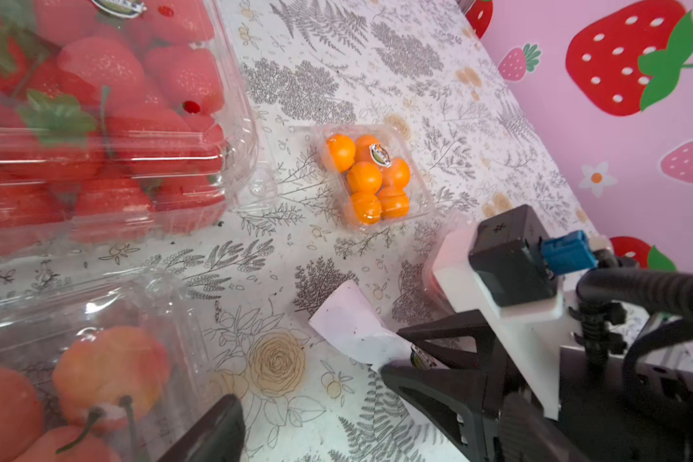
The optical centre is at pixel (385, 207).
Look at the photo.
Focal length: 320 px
Q1. from the fingertips to the sticker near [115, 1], what's the x, y, z offset in millimeters? axes are x right, y down, z forward.
A1. [-150, -169, 91]

